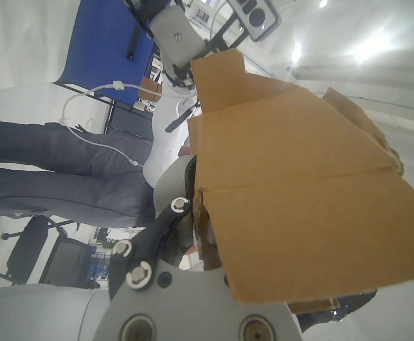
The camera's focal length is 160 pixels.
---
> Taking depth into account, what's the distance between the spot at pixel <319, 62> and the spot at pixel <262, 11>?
5717 mm.
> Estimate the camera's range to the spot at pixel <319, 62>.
4149 mm.
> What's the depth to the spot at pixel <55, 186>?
564 mm.
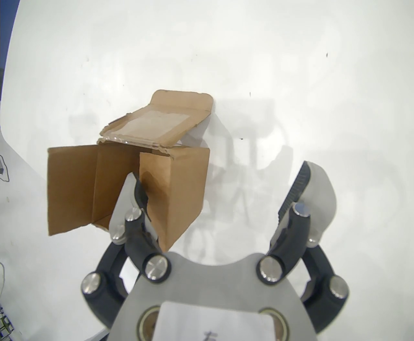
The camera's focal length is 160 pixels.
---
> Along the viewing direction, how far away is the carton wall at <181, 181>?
126 mm.
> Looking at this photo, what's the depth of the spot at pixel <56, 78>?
233 mm.
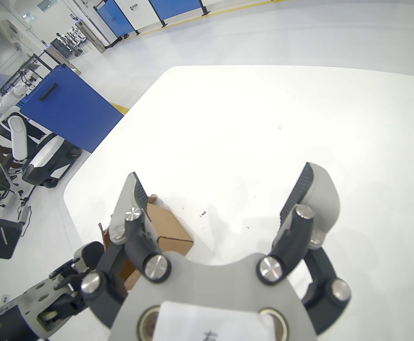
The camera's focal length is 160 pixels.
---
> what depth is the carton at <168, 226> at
216 mm.
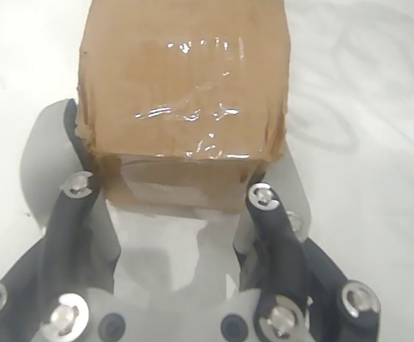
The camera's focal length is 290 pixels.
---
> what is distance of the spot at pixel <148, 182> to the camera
115 mm.
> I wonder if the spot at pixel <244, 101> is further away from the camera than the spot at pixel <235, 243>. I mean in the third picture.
Yep.
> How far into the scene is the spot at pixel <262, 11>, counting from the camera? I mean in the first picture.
165 mm.
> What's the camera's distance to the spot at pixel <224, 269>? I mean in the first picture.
65 mm.
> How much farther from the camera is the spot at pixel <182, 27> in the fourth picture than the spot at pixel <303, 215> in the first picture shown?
25 mm.
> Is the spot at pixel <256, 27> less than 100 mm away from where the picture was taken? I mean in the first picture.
Nope.
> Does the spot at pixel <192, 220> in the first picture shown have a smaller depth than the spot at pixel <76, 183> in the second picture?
Yep.
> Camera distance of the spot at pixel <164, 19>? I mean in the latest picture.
99 mm.
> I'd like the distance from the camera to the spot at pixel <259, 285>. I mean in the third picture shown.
52 mm.
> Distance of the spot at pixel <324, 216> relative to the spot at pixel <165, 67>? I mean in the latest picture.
127 mm.
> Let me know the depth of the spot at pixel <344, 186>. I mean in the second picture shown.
148 mm.
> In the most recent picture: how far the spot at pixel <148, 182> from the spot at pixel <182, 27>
61 mm.
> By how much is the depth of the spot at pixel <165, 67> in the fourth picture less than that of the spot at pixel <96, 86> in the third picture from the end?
115 mm.
